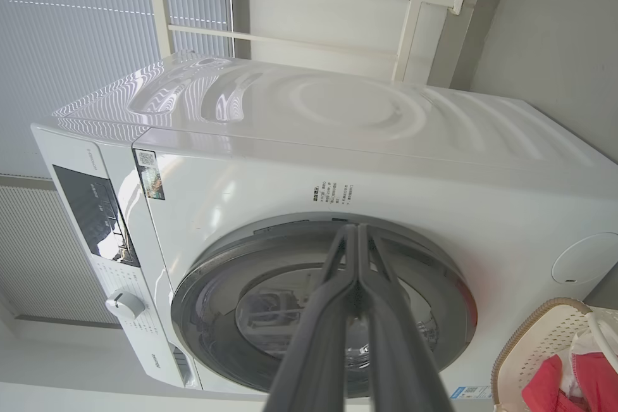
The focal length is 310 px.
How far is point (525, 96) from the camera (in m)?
0.790
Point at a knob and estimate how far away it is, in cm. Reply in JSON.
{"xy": [124, 305], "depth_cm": 48.9}
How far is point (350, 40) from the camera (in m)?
1.217
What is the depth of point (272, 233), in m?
0.395
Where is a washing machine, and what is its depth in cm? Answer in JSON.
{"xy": [222, 156], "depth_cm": 36.4}
